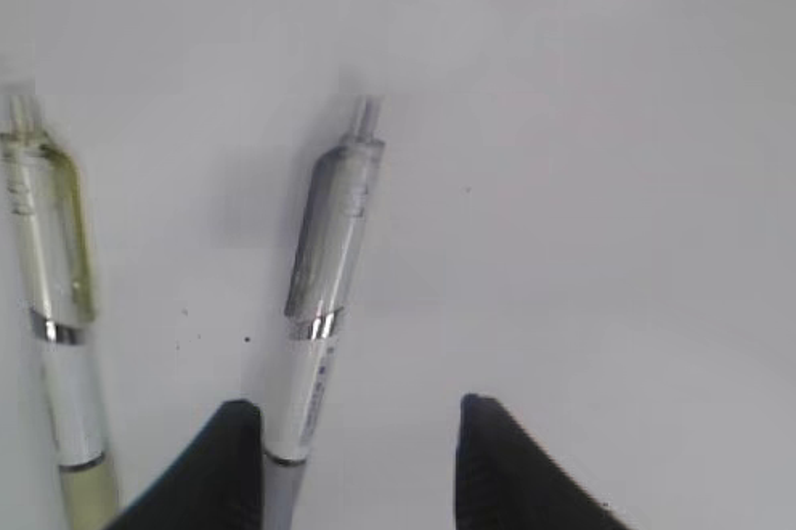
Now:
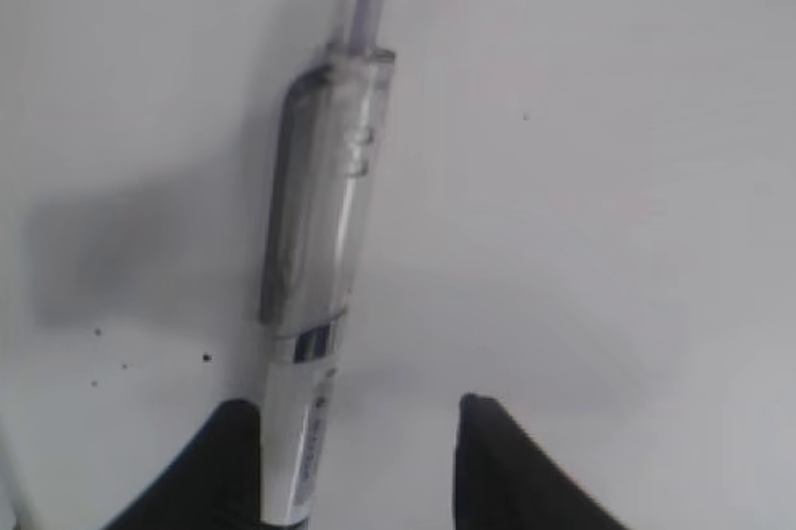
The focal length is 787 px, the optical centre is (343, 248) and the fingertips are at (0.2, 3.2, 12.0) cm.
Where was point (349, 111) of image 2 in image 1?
[354, 175]
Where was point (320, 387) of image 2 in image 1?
[322, 360]
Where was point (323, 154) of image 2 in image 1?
[335, 202]
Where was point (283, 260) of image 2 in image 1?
[304, 272]
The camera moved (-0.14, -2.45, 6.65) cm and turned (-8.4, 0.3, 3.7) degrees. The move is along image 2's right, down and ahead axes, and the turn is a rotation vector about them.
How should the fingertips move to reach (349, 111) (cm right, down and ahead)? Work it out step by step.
In image 1: (354, 175)
Lens distortion: small
Without the rotation = (354, 175) rotated by (8.4, -0.3, -3.7) degrees = (341, 56)
Parallax in y = 56 - 111 = -55 px
Pixels from centre = 56 - 248 = -192 px
Depth = (focal length · move down - pixels from centre · move ahead) / parallax = (787 · (-2.45) - (-192) · 6.65) / (-55) = (-1928.15 - (-1276.8)) / (-55) = -651.35 / (-55) = 11.8 cm
Right of the camera = (x - centre x) · depth / focal length = (349 - 343) · 11.8 / 787 = 0.1 cm
Down from the camera = (y - centre y) · depth / focal length = (111 - 248) · 11.8 / 787 = -2.1 cm
From the fingertips = (right, down, depth) - fingertips = (0.1, -2.1, 11.8) - (0.2, 3.2, 12.0) = (-0.1, -5.3, -0.2) cm
Between the fingers? no
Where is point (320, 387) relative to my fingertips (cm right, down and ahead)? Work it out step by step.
In image 1: (322, 360)
Lens distortion: small
Without the rotation = (322, 360) rotated by (8.4, -0.3, -3.7) degrees = (322, 245)
Parallax in y = 245 - 387 = -142 px
Pixels from centre = 245 - 248 = -3 px
Depth = (focal length · move down - pixels from centre · move ahead) / parallax = (787 · (-2.45) - (-3) · 6.65) / (-142) = (-1928.15 - (-19.95)) / (-142) = -1908.2 / (-142) = 13.4 cm
Right of the camera = (x - centre x) · depth / focal length = (320 - 343) · 13.4 / 787 = -0.4 cm
Down from the camera = (y - centre y) · depth / focal length = (387 - 248) · 13.4 / 787 = 2.4 cm
From the fingertips = (right, down, depth) - fingertips = (-0.4, 2.4, 13.4) - (0.2, 3.2, 12.0) = (-0.6, -0.8, 1.4) cm
Between the fingers? no
